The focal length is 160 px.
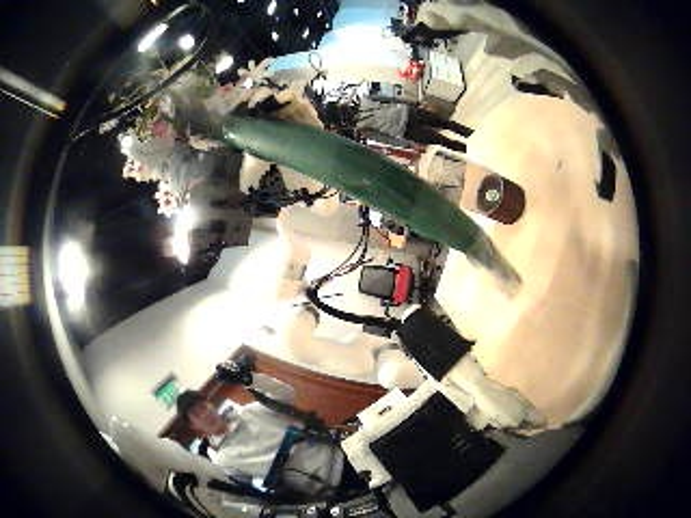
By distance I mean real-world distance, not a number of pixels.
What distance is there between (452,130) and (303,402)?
10.786ft

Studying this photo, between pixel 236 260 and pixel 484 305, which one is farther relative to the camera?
pixel 236 260

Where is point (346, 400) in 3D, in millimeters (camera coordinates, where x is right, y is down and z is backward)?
(55, 1345, -1186)

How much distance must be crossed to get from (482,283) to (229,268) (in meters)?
3.026

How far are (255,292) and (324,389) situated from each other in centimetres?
157.1

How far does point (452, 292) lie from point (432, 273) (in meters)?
1.794

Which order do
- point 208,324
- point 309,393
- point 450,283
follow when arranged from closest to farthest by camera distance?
1. point 450,283
2. point 309,393
3. point 208,324

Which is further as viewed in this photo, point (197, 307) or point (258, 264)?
point (258, 264)

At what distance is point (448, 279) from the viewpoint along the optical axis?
2.002ft

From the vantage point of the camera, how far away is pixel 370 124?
50.83 inches

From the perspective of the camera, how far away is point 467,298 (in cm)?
45.3

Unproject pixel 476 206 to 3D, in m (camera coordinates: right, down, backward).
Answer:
(0.316, -0.115, -0.300)

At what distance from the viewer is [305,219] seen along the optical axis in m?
2.463

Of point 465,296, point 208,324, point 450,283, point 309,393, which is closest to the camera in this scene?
point 465,296

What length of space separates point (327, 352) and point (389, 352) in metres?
0.188

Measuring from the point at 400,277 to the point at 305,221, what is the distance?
163.0cm

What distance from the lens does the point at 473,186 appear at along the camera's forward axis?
269 mm

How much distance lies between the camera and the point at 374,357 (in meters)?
0.430

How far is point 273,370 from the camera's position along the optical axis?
134.3cm

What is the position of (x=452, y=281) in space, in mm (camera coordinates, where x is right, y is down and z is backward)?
(452, 107, -575)

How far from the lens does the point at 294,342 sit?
1.304ft

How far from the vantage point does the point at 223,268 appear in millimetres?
2374

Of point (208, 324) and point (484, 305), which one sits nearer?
point (484, 305)
